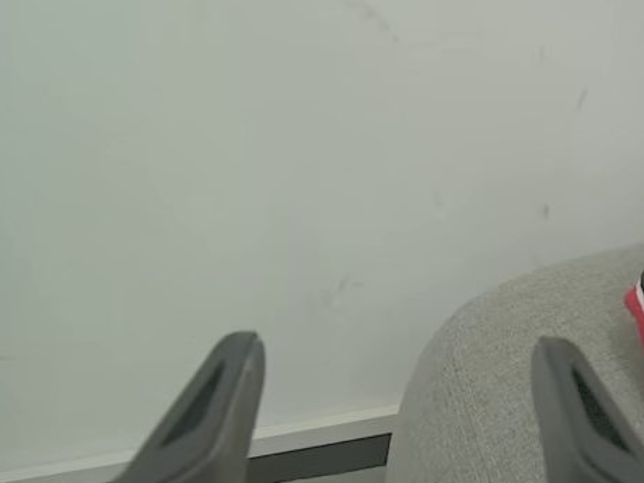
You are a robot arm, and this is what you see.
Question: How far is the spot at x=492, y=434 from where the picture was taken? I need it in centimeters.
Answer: Roughly 24.9 cm from the viewpoint.

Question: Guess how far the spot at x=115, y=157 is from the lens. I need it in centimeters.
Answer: About 53.9 cm from the camera.

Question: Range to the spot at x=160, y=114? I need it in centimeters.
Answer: It's 52.7 cm away.

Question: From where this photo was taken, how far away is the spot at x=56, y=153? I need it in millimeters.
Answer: Depth: 537 mm.

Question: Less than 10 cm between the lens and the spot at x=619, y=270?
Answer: No

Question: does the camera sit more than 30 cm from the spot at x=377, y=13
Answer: Yes

